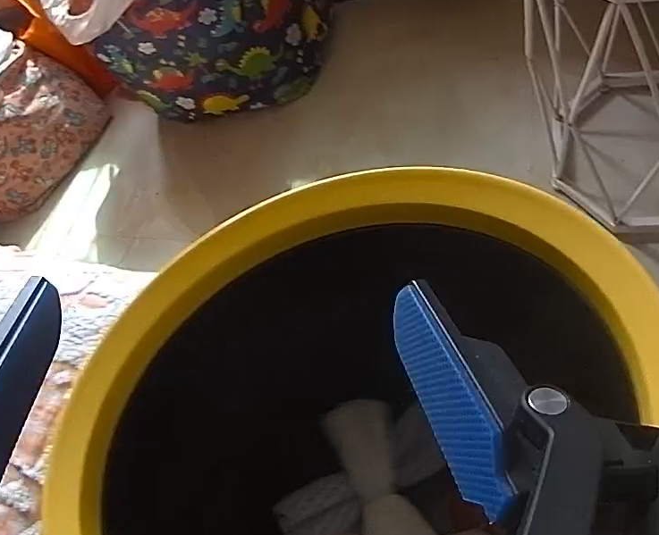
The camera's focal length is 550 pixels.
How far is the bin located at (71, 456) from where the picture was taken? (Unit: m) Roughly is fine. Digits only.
0.23
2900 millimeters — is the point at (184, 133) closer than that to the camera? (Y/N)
Y
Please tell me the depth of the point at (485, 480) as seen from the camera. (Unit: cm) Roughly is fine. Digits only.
8
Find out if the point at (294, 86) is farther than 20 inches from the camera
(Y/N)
Y
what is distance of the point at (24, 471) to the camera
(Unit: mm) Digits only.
264
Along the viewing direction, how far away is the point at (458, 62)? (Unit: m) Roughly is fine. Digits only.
1.05
